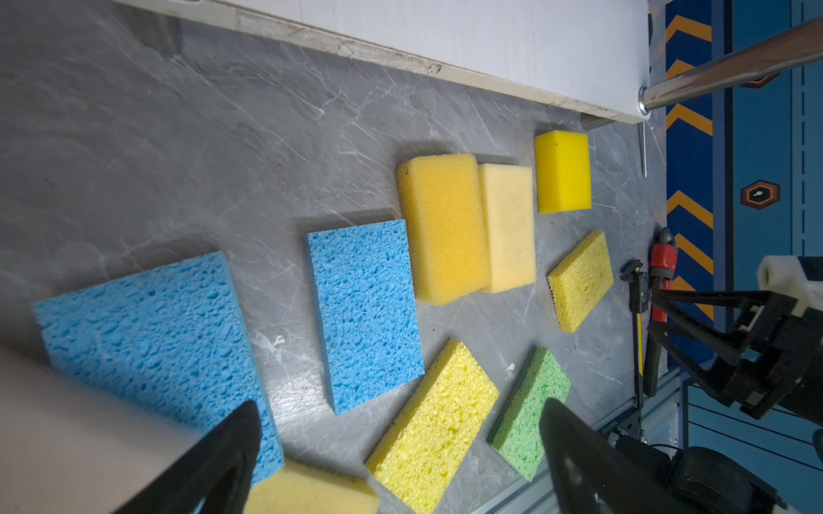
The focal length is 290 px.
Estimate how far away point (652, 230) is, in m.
0.521
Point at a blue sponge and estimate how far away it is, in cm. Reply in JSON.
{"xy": [361, 266], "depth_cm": 20.7}
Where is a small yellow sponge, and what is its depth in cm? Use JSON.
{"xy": [416, 459], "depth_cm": 23.4}
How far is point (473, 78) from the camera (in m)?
0.204
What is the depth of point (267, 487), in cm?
17.3
